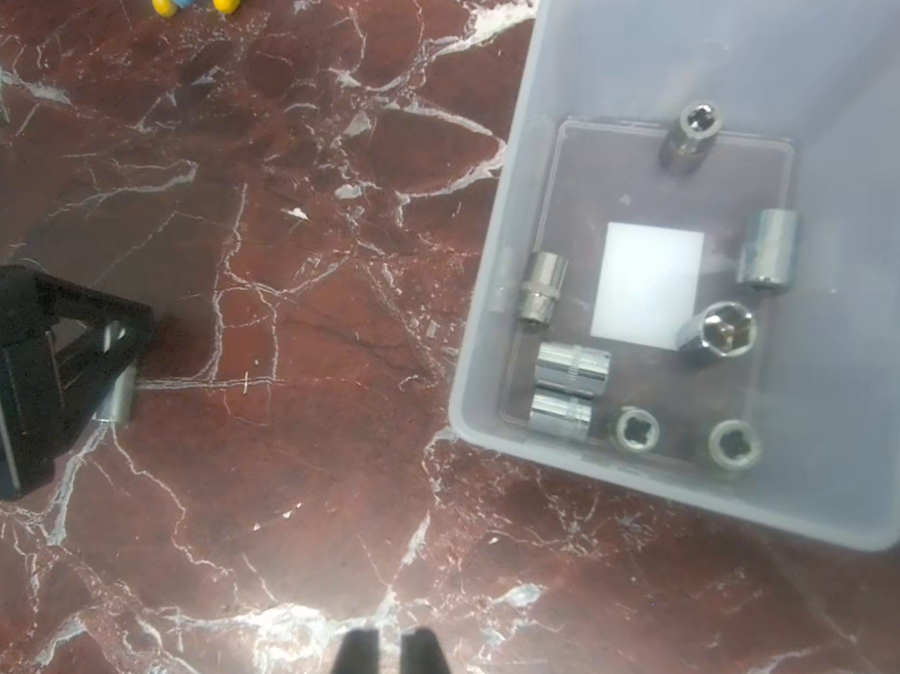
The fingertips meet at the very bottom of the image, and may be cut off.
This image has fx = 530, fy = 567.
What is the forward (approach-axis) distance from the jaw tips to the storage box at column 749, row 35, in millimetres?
Roughly 134 millimetres.

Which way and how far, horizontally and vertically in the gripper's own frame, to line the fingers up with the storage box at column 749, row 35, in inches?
In the gripper frame, pointing the fingers straight at the storage box at column 749, row 35 calls for a shift of 4.6 inches to the right and 3.8 inches up.

